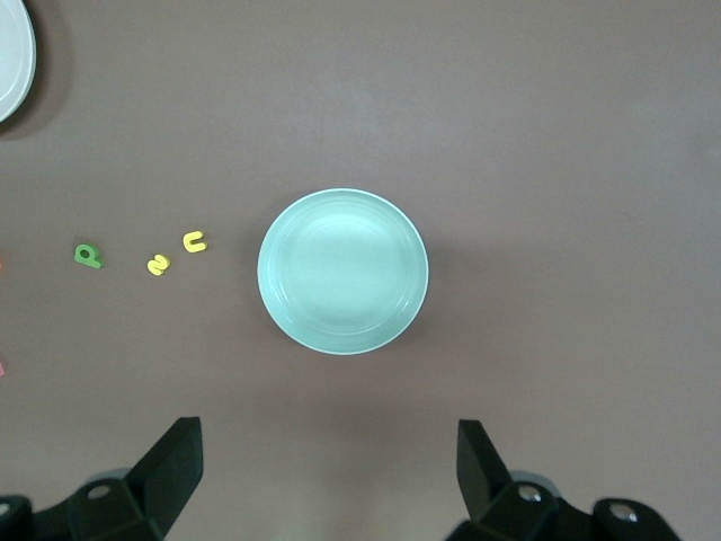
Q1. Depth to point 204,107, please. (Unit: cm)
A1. 49.3 centimetres

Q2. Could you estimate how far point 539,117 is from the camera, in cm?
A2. 49.0 centimetres

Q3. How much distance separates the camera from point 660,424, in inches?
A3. 22.4 inches

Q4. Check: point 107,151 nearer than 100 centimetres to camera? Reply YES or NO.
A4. YES

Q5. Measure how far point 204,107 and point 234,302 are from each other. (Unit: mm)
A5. 232 millimetres

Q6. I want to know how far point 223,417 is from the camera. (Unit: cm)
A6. 57.8 centimetres

